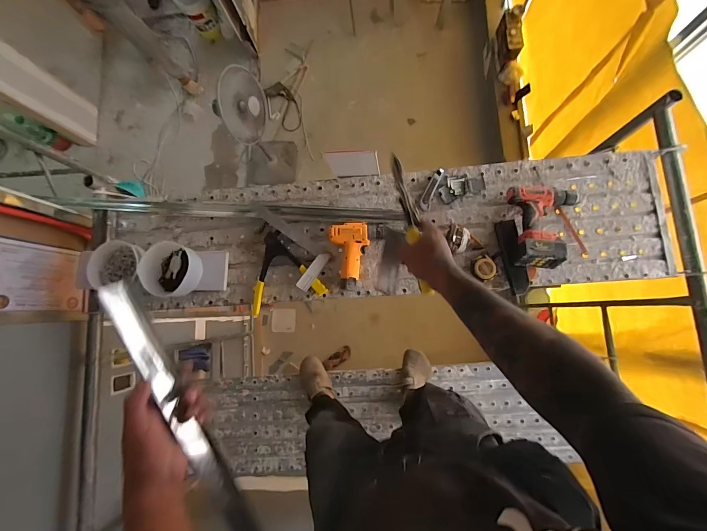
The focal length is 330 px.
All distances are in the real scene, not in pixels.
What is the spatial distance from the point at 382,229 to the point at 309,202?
25.0 centimetres

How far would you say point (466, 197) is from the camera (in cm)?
98.3

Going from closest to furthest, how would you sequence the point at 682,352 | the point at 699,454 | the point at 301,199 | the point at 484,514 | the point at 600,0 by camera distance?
1. the point at 699,454
2. the point at 484,514
3. the point at 301,199
4. the point at 682,352
5. the point at 600,0

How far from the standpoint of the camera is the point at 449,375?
4.324 ft

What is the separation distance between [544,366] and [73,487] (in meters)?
1.421

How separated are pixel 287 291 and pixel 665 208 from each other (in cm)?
114.0

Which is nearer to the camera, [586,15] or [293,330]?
[586,15]

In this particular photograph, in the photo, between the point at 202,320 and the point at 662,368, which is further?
the point at 202,320

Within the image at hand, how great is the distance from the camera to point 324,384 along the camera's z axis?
4.372 ft

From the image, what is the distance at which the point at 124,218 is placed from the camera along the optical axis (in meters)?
1.080

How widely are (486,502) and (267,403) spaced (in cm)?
120.1

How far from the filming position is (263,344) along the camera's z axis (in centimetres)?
258.8

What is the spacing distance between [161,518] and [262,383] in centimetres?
105.7

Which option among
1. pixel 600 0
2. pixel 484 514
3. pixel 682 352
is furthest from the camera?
pixel 600 0

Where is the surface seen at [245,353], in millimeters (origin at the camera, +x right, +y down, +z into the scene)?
(-756, 615, 2296)

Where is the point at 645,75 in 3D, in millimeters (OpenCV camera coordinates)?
(1187, -769, 1325)

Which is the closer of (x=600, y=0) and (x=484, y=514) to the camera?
(x=484, y=514)

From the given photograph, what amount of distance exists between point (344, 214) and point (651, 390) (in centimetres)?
149.9

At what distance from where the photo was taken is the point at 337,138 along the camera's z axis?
2626 millimetres

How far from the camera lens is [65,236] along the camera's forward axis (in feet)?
3.616

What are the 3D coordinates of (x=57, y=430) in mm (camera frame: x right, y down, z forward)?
(-1006, 559, 1109)

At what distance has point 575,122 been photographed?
187.1cm

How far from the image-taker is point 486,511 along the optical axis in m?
0.320
